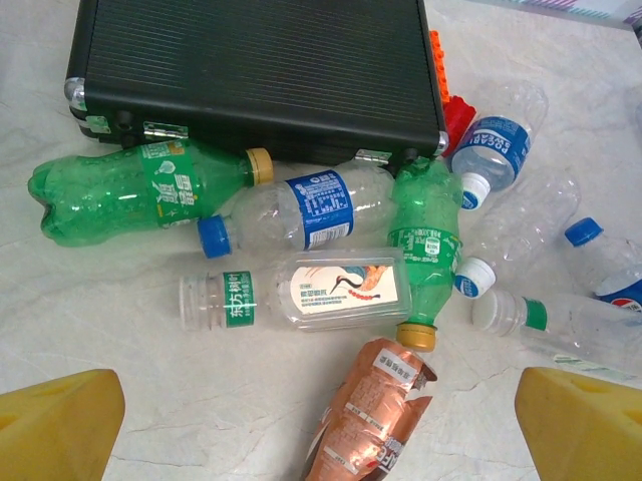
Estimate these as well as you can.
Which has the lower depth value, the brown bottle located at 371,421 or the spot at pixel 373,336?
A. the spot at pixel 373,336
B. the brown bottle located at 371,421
B.

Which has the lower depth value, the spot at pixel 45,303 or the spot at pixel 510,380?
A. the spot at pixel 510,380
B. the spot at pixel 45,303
B.

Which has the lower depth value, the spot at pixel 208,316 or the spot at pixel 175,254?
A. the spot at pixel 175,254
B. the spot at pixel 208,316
B.

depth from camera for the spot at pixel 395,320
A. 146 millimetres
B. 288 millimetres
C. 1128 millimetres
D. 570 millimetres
B.

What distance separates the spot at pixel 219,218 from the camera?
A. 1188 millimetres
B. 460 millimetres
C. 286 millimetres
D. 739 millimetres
C.

